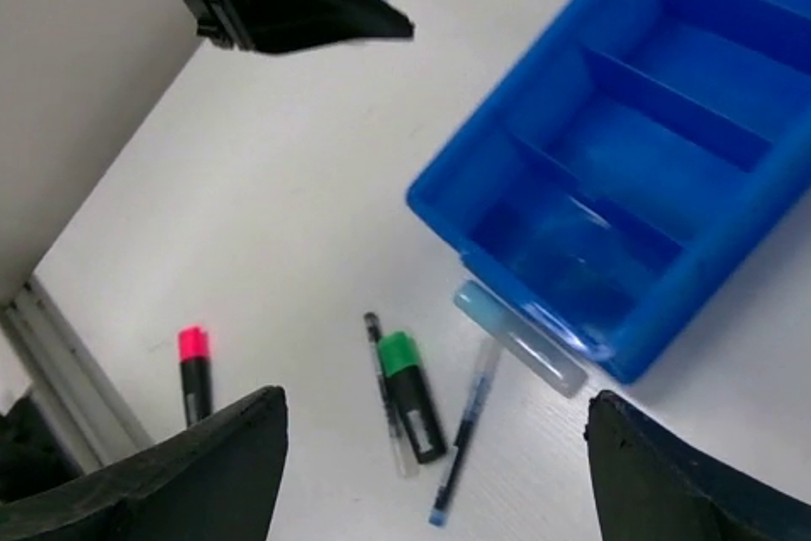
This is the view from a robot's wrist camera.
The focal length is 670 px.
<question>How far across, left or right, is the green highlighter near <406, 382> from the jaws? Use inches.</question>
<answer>Left: 1.5 in.</answer>
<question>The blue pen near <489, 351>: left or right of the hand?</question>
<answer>Right.</answer>
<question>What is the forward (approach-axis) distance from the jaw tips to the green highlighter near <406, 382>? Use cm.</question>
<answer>21.1 cm.</answer>
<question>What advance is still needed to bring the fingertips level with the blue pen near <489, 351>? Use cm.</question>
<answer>22.6 cm.</answer>
